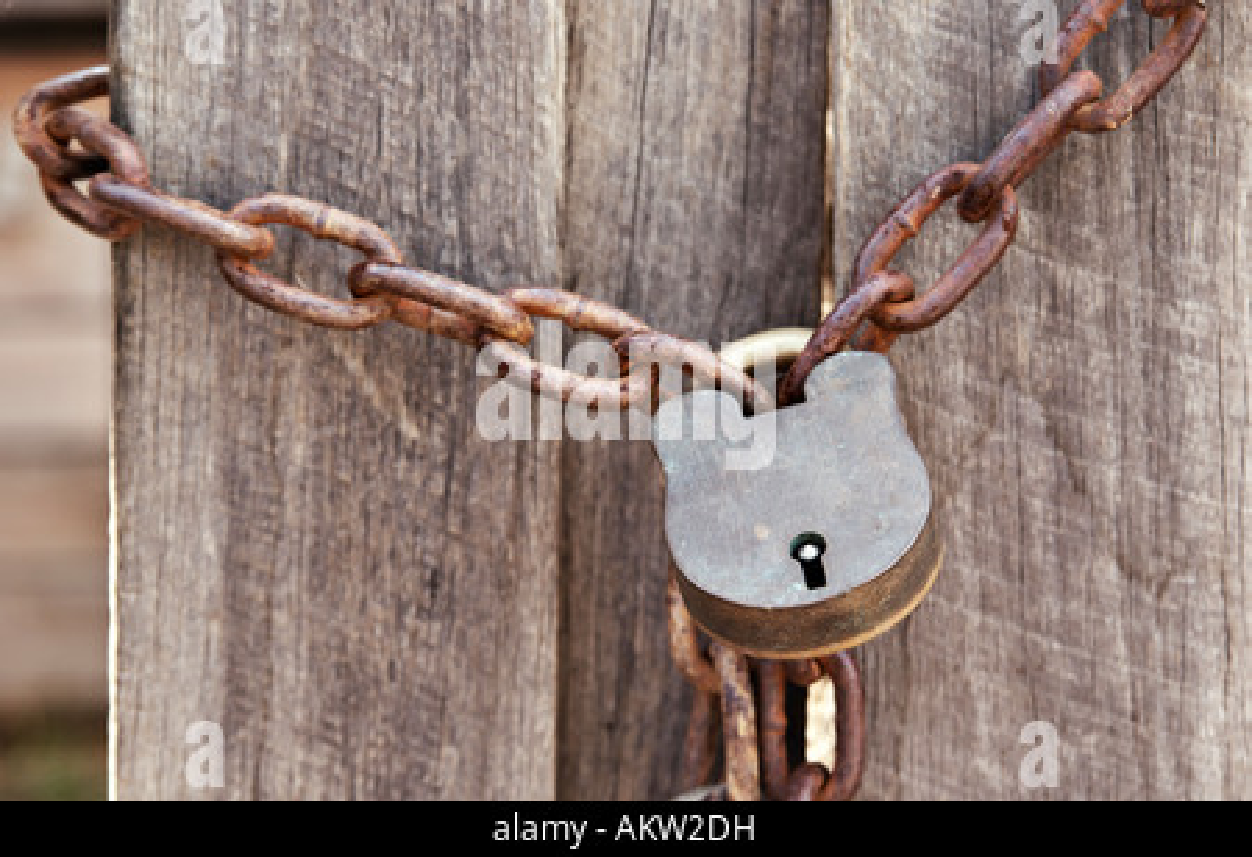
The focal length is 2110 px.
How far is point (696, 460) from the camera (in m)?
0.763
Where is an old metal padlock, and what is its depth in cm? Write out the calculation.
Position in the image: (799, 513)
Edge pixels: (783, 410), (824, 655)
Apparent span = sqrt((824 - 783)^2 + (655 - 410)^2) = 248 px
Real span ≈ 8.8 cm
Distance from the camera = focal length * real span / apparent span = 2110 * 8.8 / 248 = 74.9 cm
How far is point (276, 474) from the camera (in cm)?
85.9
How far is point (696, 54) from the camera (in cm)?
84.3
